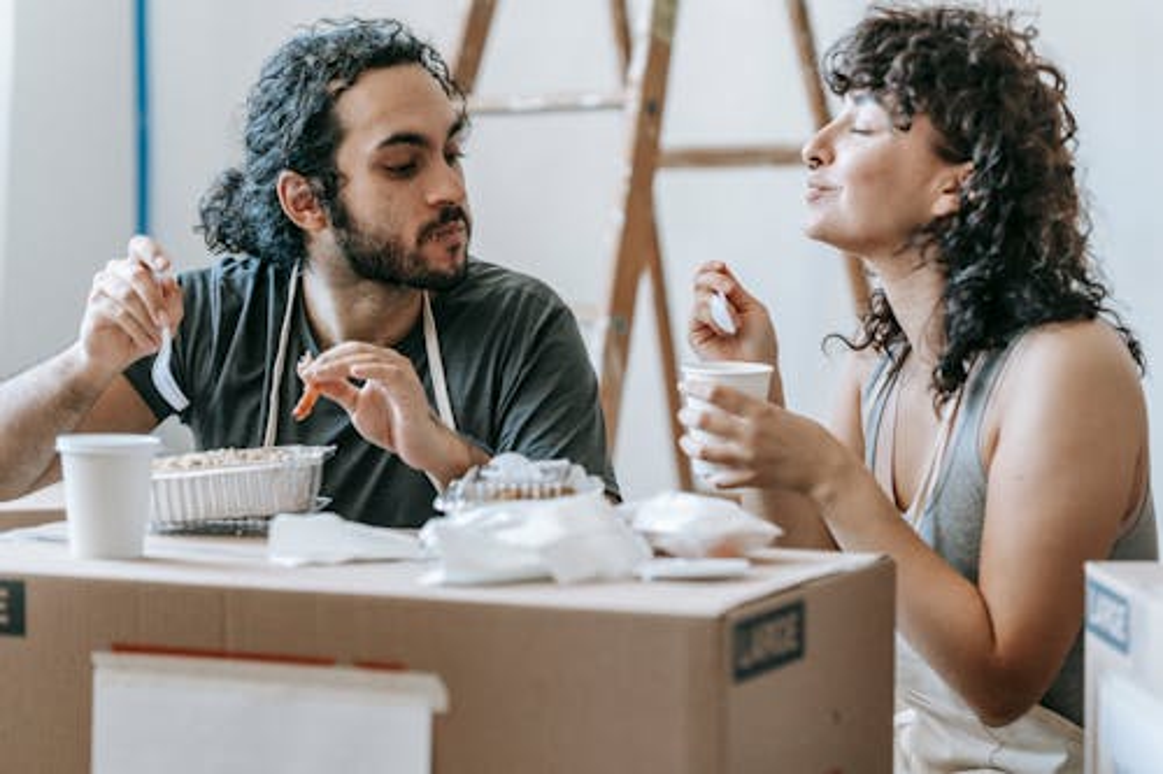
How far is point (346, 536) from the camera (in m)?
2.07
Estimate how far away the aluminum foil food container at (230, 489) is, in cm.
224.3
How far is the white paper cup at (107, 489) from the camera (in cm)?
205.4
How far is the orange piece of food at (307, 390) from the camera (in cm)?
250.7
